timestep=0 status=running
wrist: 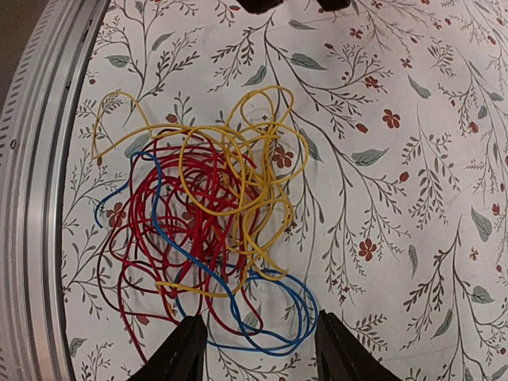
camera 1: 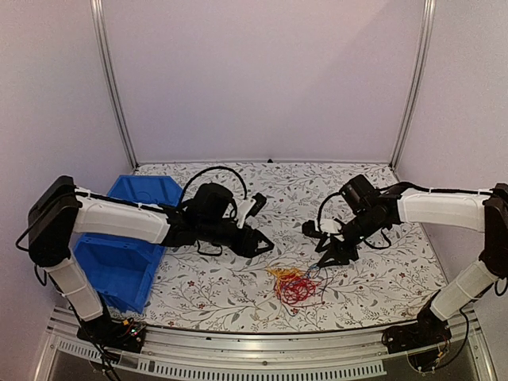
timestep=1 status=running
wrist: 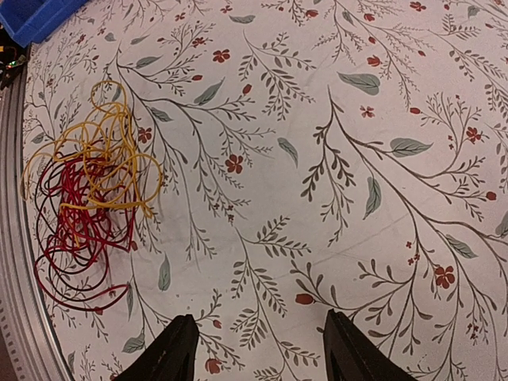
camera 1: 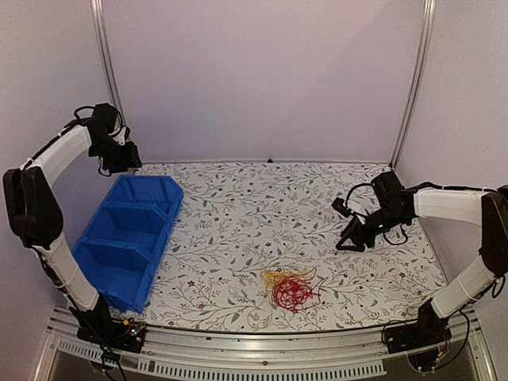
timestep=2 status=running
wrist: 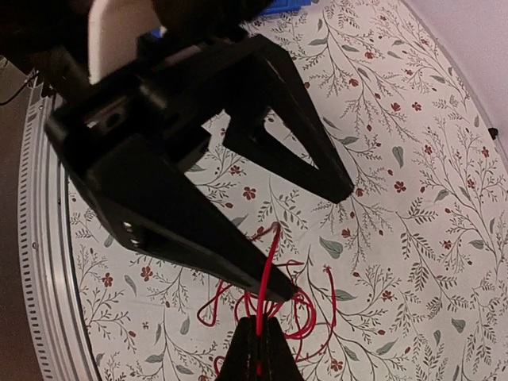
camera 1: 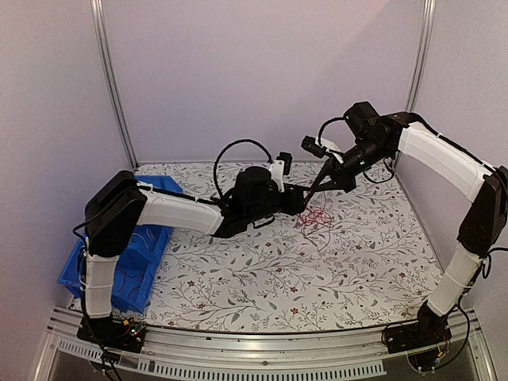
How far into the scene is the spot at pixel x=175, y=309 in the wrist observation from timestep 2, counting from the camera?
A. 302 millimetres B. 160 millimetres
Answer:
A.
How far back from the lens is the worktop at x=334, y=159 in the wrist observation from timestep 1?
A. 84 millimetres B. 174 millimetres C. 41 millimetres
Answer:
B.
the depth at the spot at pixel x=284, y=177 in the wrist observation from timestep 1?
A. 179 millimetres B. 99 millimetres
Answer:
A.
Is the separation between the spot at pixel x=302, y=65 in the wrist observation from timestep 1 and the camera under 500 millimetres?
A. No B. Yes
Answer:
B.
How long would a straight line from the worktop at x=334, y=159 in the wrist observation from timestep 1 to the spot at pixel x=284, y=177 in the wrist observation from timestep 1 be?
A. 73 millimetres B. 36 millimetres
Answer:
B.
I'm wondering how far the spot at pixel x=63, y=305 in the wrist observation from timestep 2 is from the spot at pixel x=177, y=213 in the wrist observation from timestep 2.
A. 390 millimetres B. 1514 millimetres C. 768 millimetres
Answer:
A.
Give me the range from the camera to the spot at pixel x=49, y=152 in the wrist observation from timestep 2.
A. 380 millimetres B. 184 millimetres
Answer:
A.
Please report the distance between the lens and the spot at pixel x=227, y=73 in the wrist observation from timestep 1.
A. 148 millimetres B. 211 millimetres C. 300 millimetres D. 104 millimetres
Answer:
B.
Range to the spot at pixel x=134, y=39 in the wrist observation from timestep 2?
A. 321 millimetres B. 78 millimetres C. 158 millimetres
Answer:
B.
